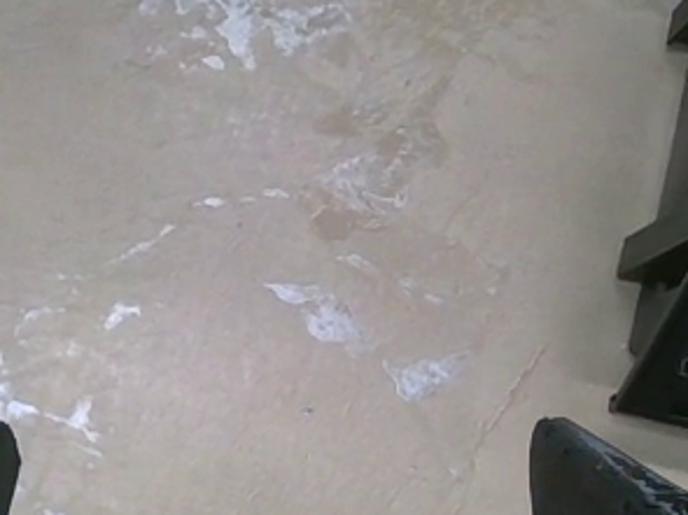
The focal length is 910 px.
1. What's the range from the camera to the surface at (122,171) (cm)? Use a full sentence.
Relative to the camera, the surface at (122,171) sits at a depth of 32.6 centimeters.
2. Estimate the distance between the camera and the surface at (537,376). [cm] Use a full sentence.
The camera depth at the surface at (537,376) is 31.7 centimeters.
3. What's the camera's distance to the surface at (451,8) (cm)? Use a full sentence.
The estimated depth of the surface at (451,8) from the camera is 34.3 centimeters.
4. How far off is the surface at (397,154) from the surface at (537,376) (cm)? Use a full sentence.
The distance of the surface at (537,376) from the surface at (397,154) is about 9.3 centimeters.
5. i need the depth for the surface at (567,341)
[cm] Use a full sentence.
Measured from the camera, the surface at (567,341) is 32.0 centimeters away.
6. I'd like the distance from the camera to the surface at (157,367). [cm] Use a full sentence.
The surface at (157,367) lies at roughly 31.3 centimeters from the camera.
